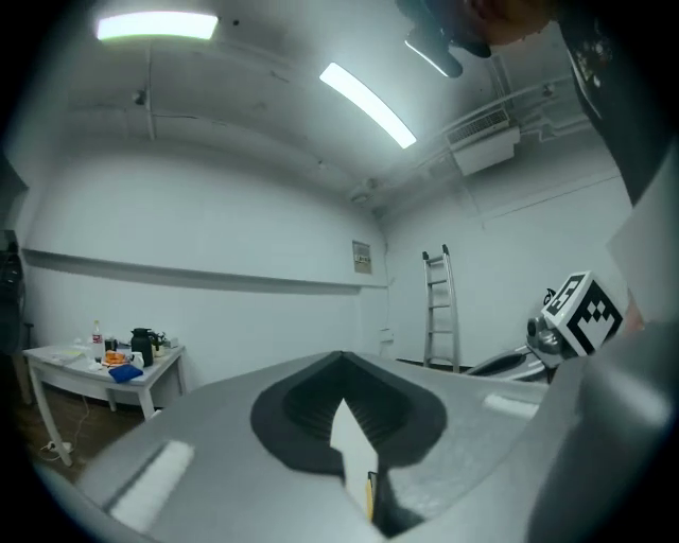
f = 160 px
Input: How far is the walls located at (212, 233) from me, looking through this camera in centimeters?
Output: 127 centimetres
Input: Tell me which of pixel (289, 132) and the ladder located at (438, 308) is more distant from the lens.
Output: the ladder located at (438, 308)
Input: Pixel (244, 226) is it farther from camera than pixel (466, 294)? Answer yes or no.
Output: no
